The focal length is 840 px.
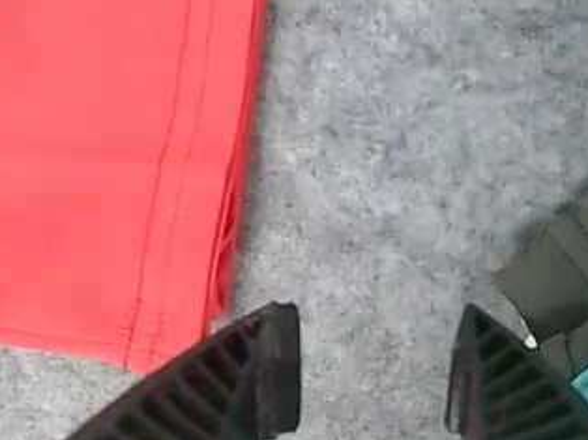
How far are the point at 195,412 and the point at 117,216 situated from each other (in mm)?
117

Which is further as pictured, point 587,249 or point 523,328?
point 523,328

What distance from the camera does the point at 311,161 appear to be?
0.731 feet

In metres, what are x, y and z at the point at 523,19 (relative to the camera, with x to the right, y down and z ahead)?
(0.058, -0.050, 0.208)

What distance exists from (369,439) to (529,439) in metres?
0.153

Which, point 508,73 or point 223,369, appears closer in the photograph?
point 223,369

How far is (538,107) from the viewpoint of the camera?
0.702 ft

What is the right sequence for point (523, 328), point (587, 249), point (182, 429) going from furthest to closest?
point (523, 328) > point (587, 249) > point (182, 429)

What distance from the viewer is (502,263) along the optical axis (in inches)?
8.99

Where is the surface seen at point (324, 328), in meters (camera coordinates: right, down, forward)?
(0.009, 0.031, 0.238)

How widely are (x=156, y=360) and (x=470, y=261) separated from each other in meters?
0.088

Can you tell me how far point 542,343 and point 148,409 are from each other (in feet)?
0.421

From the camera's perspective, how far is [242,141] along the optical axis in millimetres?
213

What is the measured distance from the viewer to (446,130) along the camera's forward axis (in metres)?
0.218

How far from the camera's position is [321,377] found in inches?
9.57

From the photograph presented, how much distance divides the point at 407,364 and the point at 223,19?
108 millimetres

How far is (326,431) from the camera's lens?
0.814 ft

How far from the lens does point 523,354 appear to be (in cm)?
11.6

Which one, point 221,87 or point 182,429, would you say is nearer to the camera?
point 182,429

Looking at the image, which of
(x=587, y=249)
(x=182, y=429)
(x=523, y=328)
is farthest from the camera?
(x=523, y=328)

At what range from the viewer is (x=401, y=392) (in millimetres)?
243

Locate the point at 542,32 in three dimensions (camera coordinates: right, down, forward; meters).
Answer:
(0.063, -0.047, 0.208)

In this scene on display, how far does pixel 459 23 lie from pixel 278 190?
64mm
